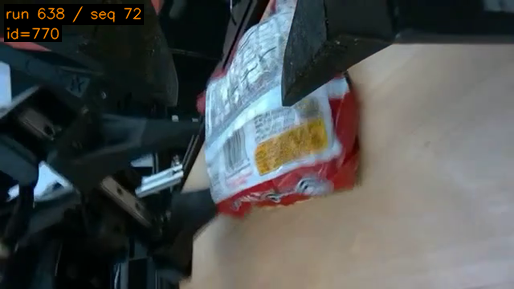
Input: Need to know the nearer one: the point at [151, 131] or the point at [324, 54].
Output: the point at [324, 54]
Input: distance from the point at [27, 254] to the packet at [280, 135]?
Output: 0.16 meters
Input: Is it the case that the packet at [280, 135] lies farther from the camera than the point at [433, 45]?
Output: yep
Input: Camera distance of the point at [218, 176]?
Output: 0.17 meters
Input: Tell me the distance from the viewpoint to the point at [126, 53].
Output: 0.07 meters
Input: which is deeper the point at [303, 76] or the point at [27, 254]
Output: the point at [27, 254]
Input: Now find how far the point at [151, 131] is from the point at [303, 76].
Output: 0.12 meters
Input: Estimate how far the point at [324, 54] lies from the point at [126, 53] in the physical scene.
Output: 0.05 meters
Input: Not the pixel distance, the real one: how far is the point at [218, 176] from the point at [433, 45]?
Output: 0.13 meters
